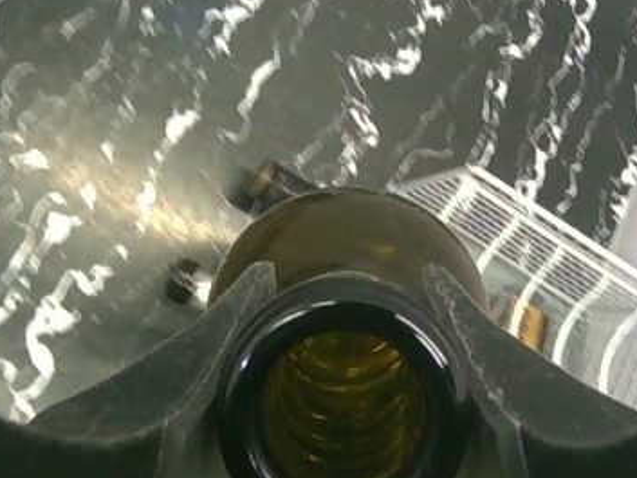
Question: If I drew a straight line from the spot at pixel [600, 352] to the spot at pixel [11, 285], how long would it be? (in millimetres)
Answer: approx. 409 mm

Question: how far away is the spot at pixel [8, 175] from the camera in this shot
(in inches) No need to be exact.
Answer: approx. 19 in

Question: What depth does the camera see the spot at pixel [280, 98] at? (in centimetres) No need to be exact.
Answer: approx. 54 cm

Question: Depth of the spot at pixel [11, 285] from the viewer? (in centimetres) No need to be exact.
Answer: approx. 48 cm

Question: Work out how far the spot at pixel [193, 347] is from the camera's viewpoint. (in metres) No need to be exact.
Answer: approx. 0.10 m

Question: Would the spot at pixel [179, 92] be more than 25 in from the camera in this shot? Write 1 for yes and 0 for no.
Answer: 0

